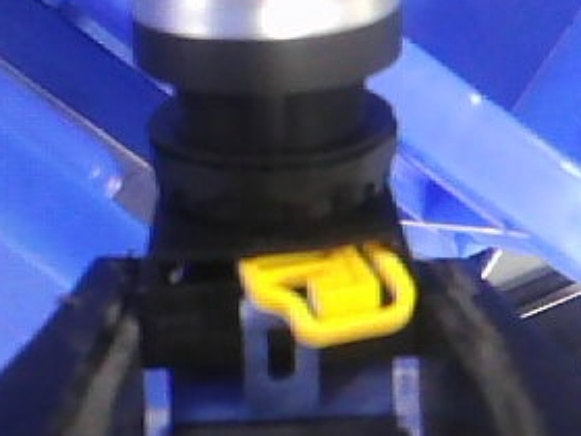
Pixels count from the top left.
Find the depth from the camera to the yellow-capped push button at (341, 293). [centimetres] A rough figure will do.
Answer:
11
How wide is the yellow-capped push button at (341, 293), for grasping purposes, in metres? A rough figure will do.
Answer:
0.01
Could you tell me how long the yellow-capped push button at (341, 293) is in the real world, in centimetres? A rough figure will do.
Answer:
2
